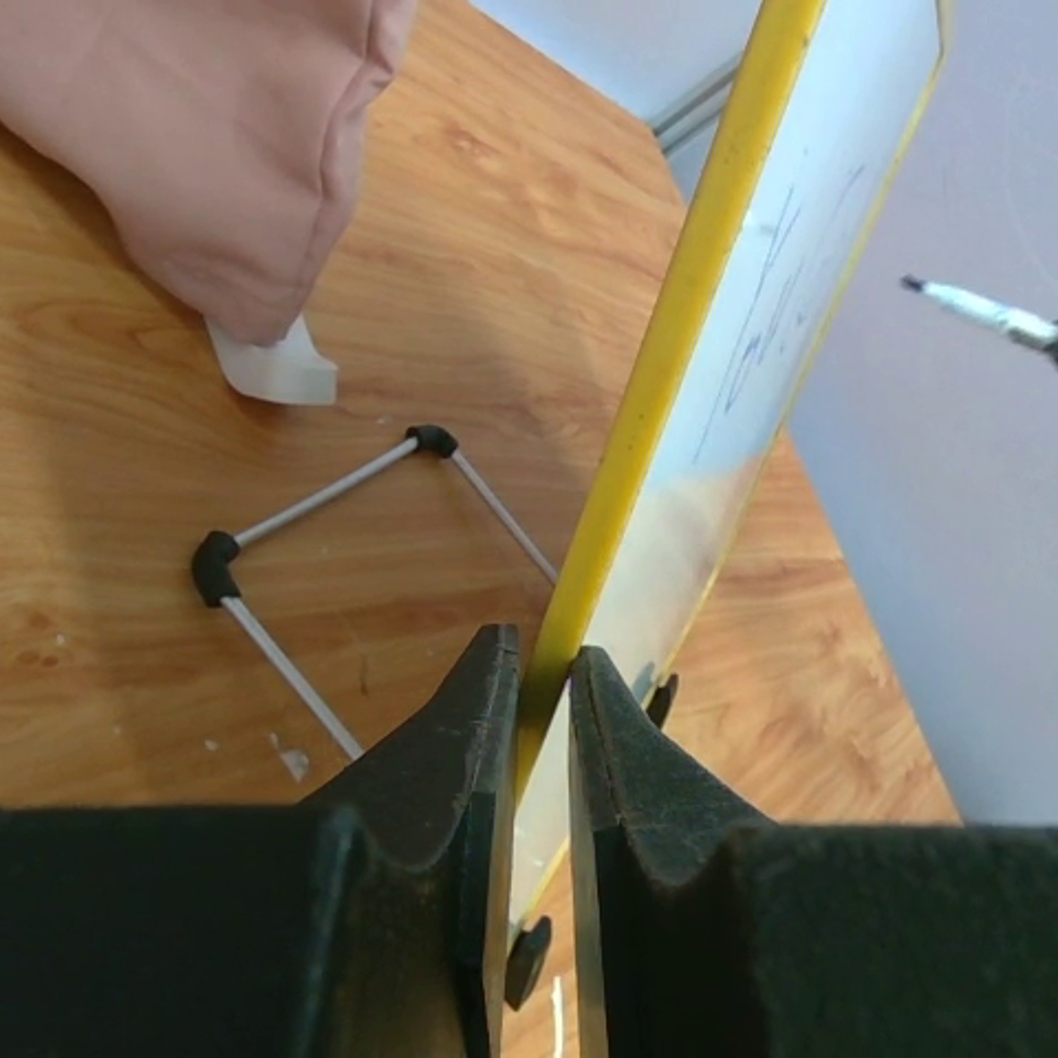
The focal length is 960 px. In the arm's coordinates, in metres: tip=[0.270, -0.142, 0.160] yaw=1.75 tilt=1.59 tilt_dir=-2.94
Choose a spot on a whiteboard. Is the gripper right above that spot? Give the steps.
Whiteboard: pixel (704, 353)
Going straight down, the gripper lands at: (543, 657)
Offset right in the image ≈ -0.022 m, ignoring height (the point only appears right of the landing spot because of the viewpoint)
Offset up in the image ≈ 0.015 m
Image right, in the arm's axes = (cos(yaw), sin(yaw)) = (cos(1.75), sin(1.75)) = (-0.178, 0.984)
Image up, in the arm's axes = (-sin(yaw), cos(yaw)) = (-0.984, -0.178)
Move = offset right × image right + offset up × image up = -0.022 × (-0.178, 0.984) + 0.015 × (-0.984, -0.178) = (-0.011, -0.024) m
Target = tip + move = (0.270, -0.142) + (-0.011, -0.024) = (0.259, -0.166) m
Length of the move = √((-0.011)² + (-0.024)²) = 0.026 m
Lined up (within 0.02 m)? 0.026 ≥ 0.02, so no
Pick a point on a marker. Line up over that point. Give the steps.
Marker: pixel (1021, 325)
Going straight down, the gripper lands at: (543, 657)
Offset right in the image ≈ 0.145 m
Offset up in the image ≈ 0.172 m
Image right, in the arm's axes = (cos(yaw), sin(yaw)) = (cos(1.75), sin(1.75)) = (-0.178, 0.984)
Image up, in the arm's axes = (-sin(yaw), cos(yaw)) = (-0.984, -0.178)
Move = offset right × image right + offset up × image up = 0.145 × (-0.178, 0.984) + 0.172 × (-0.984, -0.178) = (-0.195, 0.112) m
Target = tip + move = (0.270, -0.142) + (-0.195, 0.112) = (0.075, -0.030) m
Length of the move = √((-0.195)² + 0.112²) = 0.225 m
Lined up already (within 0.02 m)? 0.225 ≥ 0.02, so no
